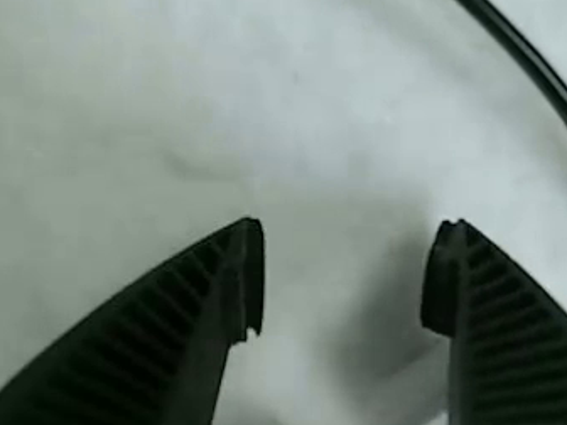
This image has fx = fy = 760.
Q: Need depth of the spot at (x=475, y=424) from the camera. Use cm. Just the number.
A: 9.0
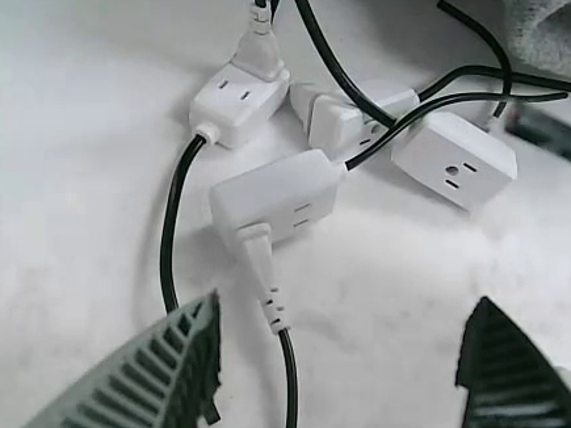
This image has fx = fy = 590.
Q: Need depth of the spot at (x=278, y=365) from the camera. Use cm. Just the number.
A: 21.6
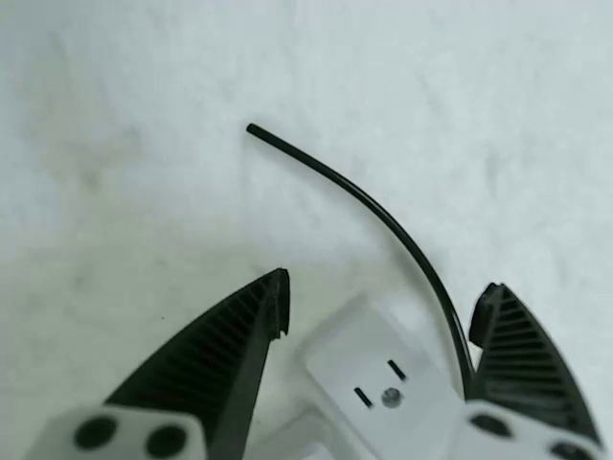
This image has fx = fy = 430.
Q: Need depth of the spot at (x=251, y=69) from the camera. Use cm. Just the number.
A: 14.6
